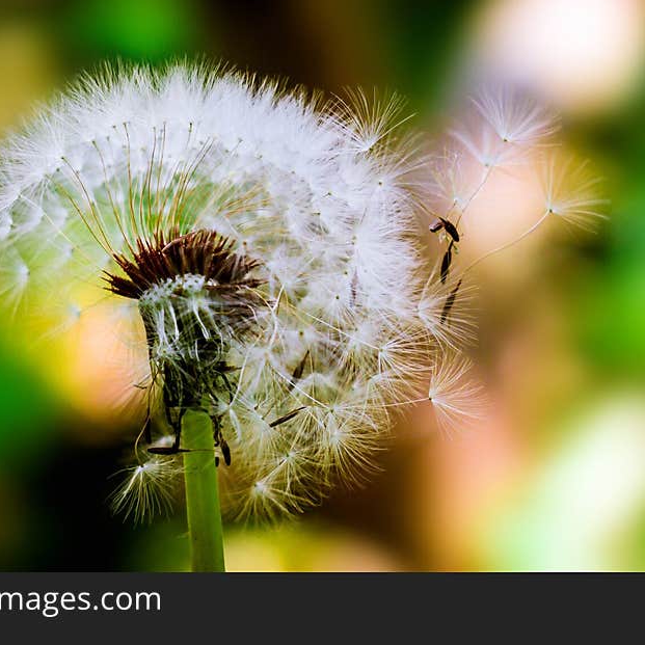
1. Does the green stem sit beyond the 40 millimeters mark from the camera?
Yes
2. Depth to pixel (523, 42), please. Reply in plain English.
The estimated depth of pixel (523, 42) from the camera is 146 millimeters.
3. Give me the depth of pixel (57, 170). Reply in plain English.
Pixel (57, 170) is at a depth of 112 millimeters.
4. Is pixel (148, 167) out past 60 millimeters from the camera?
Yes
5. From where this photo was taken, how far away is pixel (375, 145)? Reply in plain English.
The photo places pixel (375, 145) at a depth of 120 millimeters.
